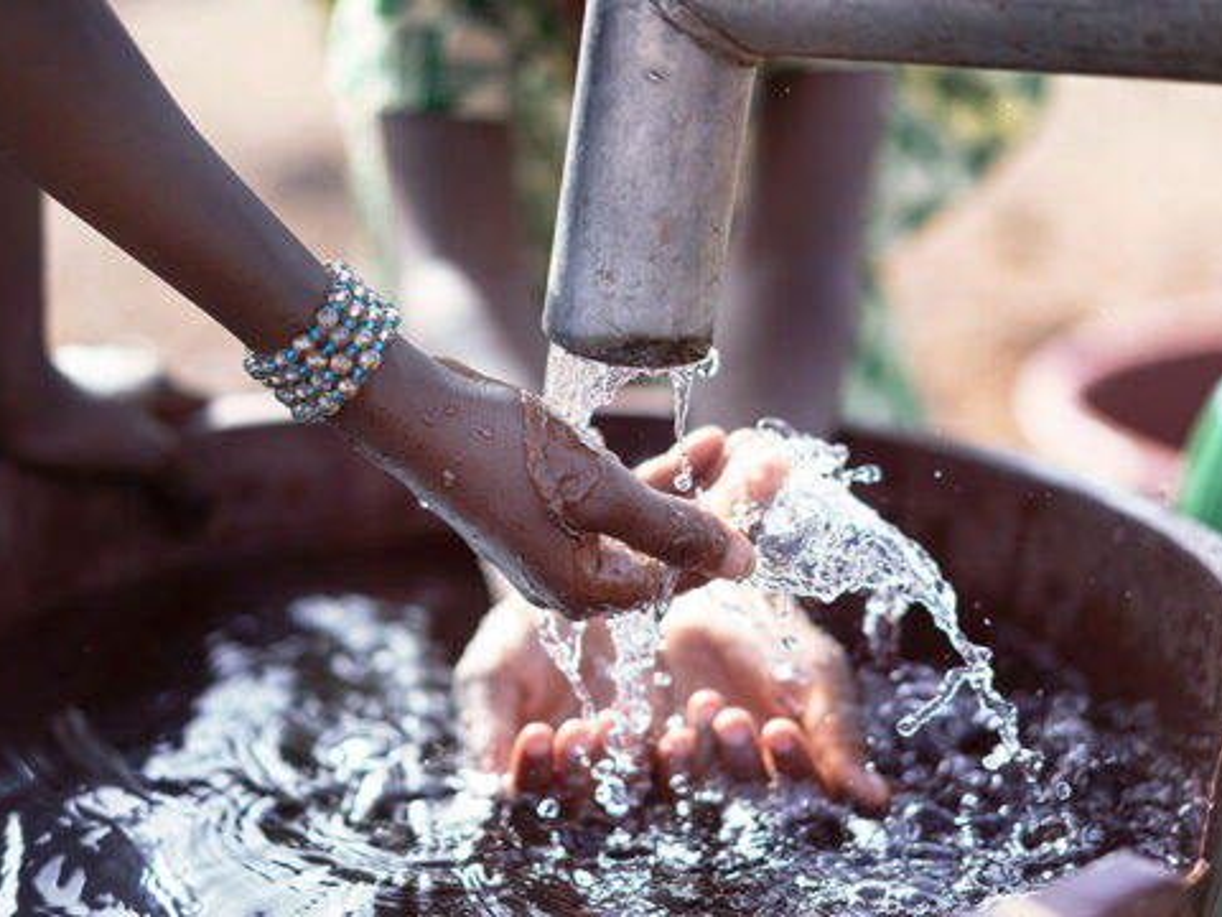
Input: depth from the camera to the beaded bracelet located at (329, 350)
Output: 89.3 cm
